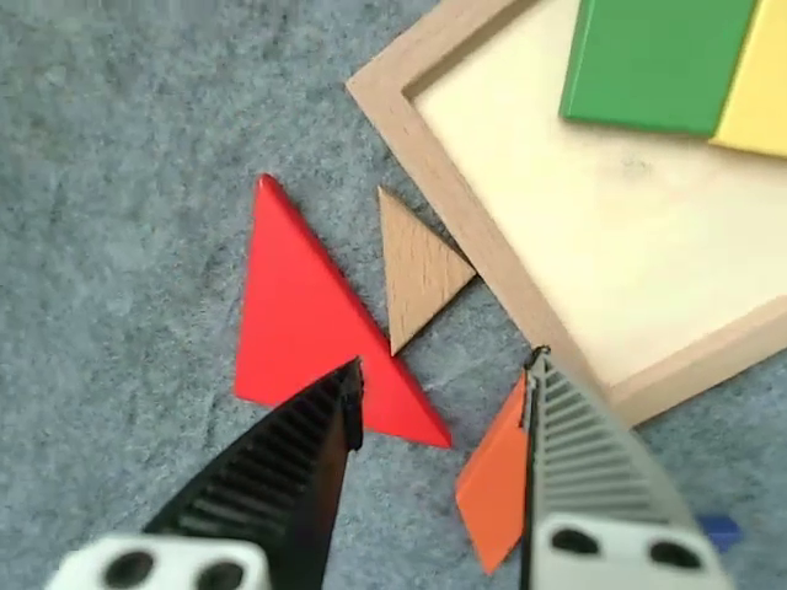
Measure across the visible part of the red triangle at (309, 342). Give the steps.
Actual size ≈ 4.8 cm
Opposite edges: (235, 393), (364, 305)
Size in the image = √((364 − 235)² + (393 − 305)²) = 156 px
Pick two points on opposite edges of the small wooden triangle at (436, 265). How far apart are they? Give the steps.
Actual size ≈ 2.3 cm
Opposite edges: (385, 270), (469, 263)
Size in the image = √((469 − 385)² + (270 − 263)²) = 84 px
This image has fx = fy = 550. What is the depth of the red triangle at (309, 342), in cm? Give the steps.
Depth = focal length × actual size ÷ size in the image = 550 × 4.8 ÷ 156 = 16.9 cm
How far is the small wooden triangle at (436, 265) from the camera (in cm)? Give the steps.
Depth = focal length × actual size ÷ size in the image = 550 × 2.3 ÷ 84 = 15.1 cm
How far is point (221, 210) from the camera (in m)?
0.156
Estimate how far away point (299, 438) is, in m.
0.102
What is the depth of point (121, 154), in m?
0.153
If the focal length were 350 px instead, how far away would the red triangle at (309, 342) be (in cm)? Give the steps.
Depth = focal length × actual size ÷ size in the image = 350 × 4.8 ÷ 156 = 10.8 cm
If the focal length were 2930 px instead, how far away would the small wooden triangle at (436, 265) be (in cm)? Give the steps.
Depth = focal length × actual size ÷ size in the image = 2930 × 2.3 ÷ 84 = 80.2 cm
